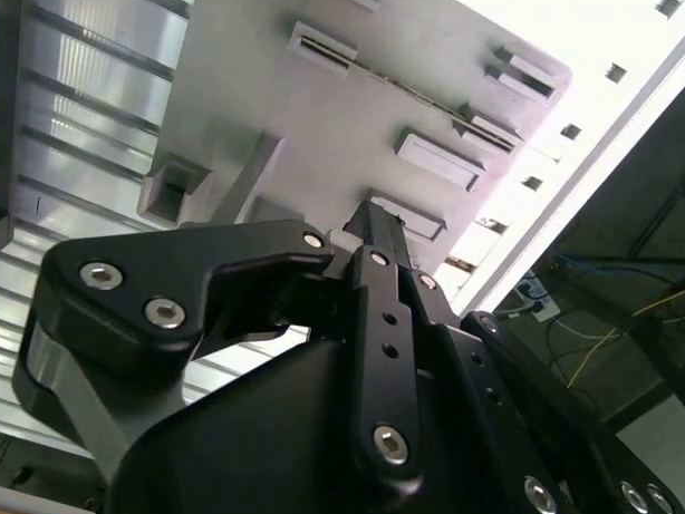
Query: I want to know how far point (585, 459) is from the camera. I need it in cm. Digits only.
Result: 9.0
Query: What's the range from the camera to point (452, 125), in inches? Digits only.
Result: 10.8
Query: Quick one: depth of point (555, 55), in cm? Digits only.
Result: 25.8
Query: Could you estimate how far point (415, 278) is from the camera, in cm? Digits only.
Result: 13.3
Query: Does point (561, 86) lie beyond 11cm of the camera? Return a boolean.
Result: true
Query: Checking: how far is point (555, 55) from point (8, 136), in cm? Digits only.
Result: 34.5
